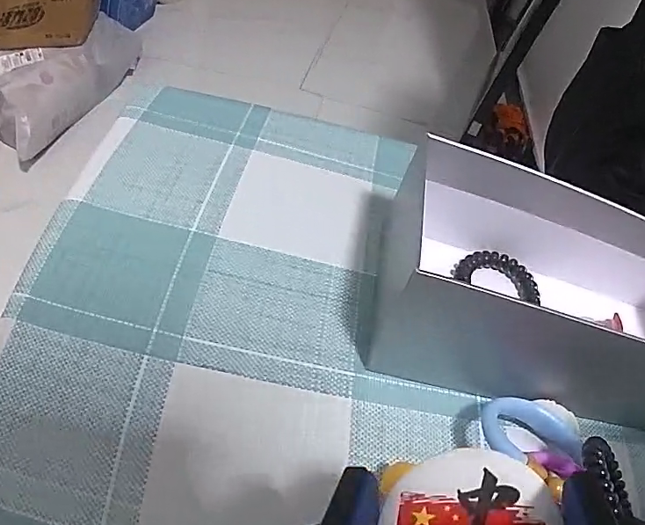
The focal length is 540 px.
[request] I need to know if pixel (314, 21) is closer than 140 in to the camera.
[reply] Yes
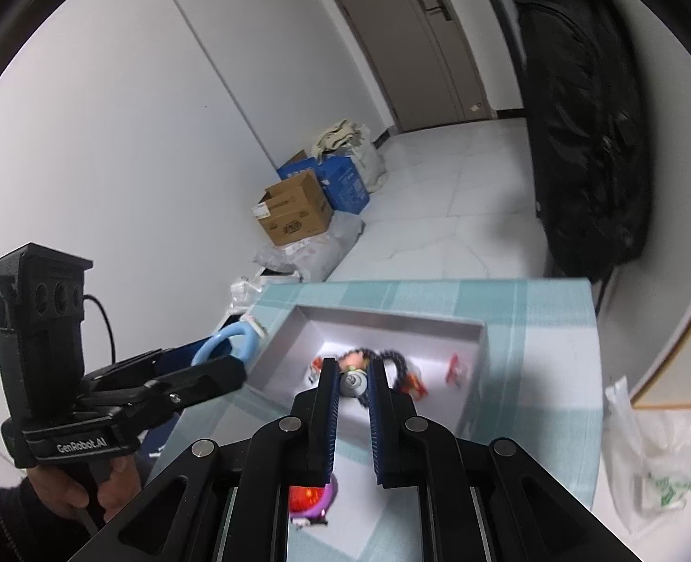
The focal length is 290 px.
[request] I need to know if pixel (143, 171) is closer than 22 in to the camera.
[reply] No
